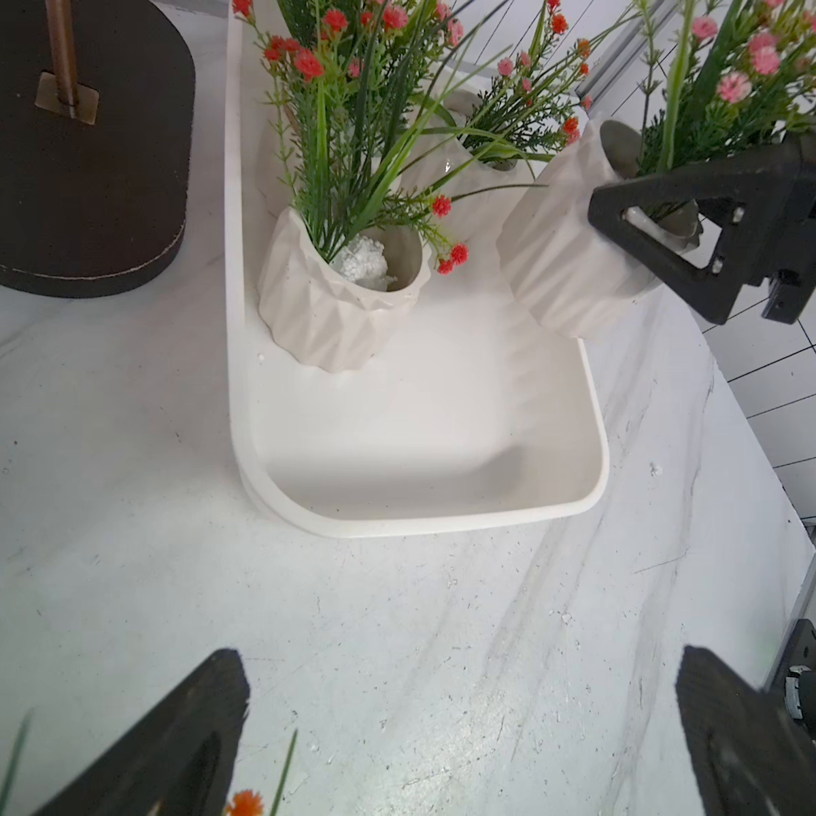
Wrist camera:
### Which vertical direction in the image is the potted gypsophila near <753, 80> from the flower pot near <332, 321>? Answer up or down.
up

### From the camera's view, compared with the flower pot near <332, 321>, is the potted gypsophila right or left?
right

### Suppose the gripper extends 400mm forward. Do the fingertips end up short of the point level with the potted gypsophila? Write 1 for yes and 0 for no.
0

